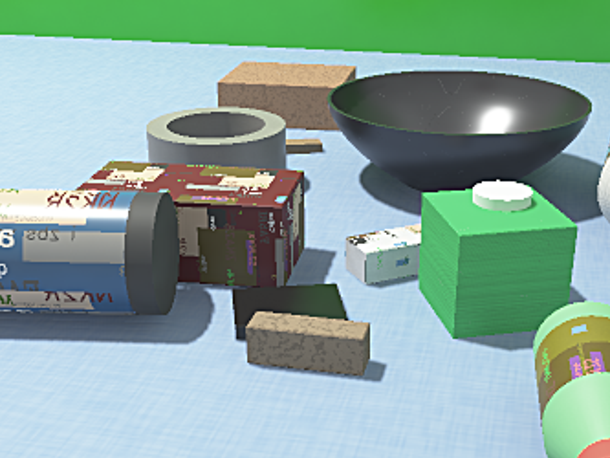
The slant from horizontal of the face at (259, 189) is 0 deg.
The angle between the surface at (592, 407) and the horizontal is 37 deg.
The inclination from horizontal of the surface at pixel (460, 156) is 58 deg.
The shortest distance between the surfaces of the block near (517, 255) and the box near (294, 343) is 2.1 in.
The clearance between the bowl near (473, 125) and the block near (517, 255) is 3.7 in.
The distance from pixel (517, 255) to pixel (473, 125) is 13.3 in.
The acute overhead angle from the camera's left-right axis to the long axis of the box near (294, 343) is 14 deg.
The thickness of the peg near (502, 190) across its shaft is 1.3 in.
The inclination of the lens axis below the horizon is 21 deg.
